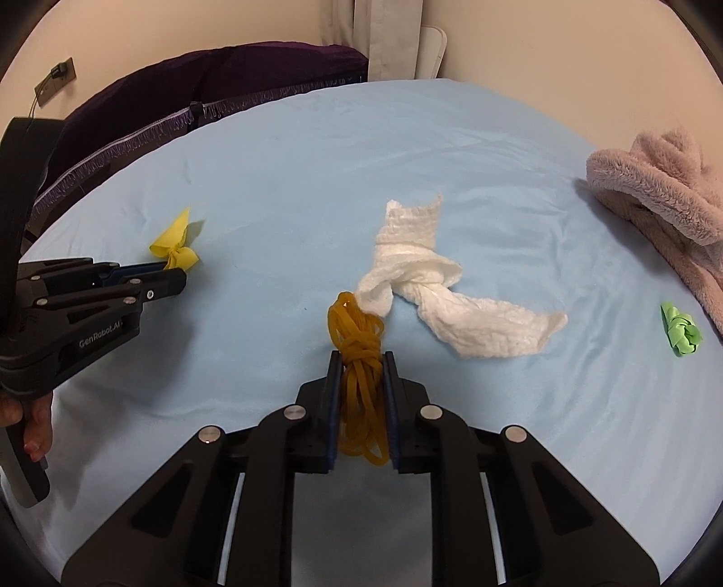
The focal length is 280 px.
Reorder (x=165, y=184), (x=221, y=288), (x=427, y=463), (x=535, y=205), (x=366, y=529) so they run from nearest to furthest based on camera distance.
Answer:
(x=427, y=463) < (x=366, y=529) < (x=221, y=288) < (x=535, y=205) < (x=165, y=184)

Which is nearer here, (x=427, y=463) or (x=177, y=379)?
(x=427, y=463)

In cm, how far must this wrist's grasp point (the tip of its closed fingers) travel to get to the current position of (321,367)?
2.2

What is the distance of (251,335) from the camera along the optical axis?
14.6cm

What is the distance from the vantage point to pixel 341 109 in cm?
36.0

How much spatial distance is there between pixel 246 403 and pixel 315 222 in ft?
0.434

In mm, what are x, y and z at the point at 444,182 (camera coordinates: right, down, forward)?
(75, -98, 231)

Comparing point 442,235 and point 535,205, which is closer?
point 442,235

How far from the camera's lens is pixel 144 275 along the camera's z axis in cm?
12.6

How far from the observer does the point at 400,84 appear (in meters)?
0.483

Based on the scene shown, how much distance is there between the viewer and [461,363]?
0.446 feet

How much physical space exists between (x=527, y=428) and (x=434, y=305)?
0.085 m

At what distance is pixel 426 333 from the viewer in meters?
0.146

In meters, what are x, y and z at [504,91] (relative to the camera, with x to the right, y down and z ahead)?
(0.370, -0.516, 0.511)

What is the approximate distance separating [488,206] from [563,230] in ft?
0.255

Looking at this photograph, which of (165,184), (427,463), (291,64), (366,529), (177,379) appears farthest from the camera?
(291,64)

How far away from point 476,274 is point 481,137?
0.253m

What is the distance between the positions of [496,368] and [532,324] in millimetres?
34

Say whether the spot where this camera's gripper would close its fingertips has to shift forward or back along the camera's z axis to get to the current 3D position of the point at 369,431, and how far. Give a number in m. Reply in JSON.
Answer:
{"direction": "back", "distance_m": 0.025}

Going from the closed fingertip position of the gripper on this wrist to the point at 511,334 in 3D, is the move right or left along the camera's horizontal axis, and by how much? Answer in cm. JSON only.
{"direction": "right", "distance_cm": 6.8}

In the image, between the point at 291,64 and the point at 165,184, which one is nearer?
the point at 165,184

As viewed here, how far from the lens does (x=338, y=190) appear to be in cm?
22.2

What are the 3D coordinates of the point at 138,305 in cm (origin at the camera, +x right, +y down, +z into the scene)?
(-10.7, 0.7, 10.3)

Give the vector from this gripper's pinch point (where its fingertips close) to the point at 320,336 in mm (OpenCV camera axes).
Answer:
(-23, -12, 17)

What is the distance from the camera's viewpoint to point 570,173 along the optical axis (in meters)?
0.271

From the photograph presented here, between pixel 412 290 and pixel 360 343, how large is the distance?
1.78 inches

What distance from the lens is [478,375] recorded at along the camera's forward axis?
0.432 feet
